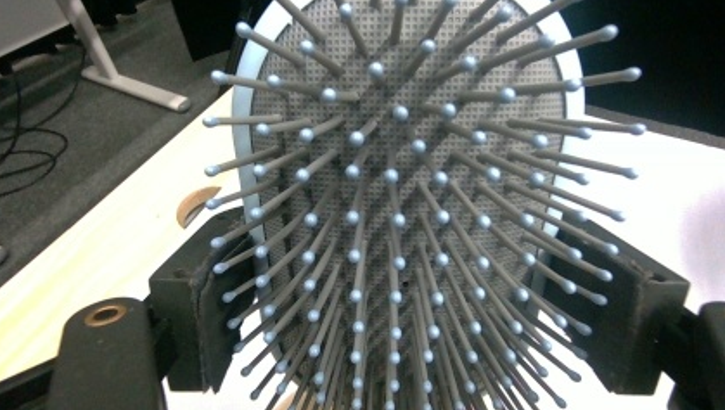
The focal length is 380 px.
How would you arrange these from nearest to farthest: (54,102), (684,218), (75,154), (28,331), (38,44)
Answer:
(28,331), (684,218), (75,154), (54,102), (38,44)

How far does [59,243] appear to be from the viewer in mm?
282

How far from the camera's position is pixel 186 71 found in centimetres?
153.2

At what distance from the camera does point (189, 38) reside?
4.286 feet

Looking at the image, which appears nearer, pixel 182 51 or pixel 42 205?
pixel 42 205

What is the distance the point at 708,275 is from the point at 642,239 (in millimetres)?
45

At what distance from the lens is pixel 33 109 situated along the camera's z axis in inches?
52.76

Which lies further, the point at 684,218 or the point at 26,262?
the point at 26,262

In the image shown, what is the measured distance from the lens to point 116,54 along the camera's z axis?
1586 mm

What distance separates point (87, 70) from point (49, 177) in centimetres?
56.5

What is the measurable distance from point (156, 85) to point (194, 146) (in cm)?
134.8

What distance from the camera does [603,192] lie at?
315 millimetres

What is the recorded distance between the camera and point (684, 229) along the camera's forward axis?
11.56 inches

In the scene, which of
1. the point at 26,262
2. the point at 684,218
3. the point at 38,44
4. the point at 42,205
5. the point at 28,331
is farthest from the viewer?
the point at 38,44

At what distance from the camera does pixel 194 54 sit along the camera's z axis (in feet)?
4.427

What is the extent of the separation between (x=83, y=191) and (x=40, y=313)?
1092 mm

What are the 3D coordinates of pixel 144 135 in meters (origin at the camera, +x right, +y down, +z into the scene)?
(-0.760, -0.241, 1.293)

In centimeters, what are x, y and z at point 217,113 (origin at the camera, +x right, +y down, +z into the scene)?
(-15.0, -9.5, 38.5)

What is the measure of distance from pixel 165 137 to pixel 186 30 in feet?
1.239

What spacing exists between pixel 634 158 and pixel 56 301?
18.79 inches

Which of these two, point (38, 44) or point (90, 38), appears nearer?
point (90, 38)

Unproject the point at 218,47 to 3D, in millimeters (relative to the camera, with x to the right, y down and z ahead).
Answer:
(-522, -572, 1348)

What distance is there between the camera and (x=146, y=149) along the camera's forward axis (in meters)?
1.250
